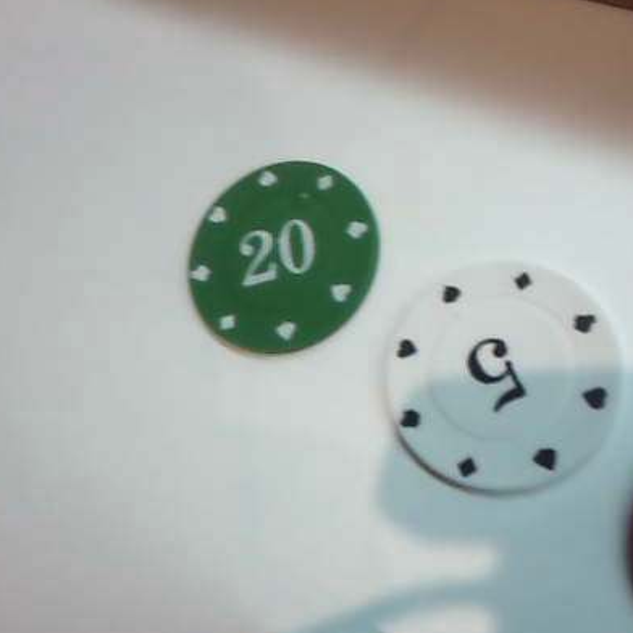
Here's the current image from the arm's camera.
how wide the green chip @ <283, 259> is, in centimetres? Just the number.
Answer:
3.8
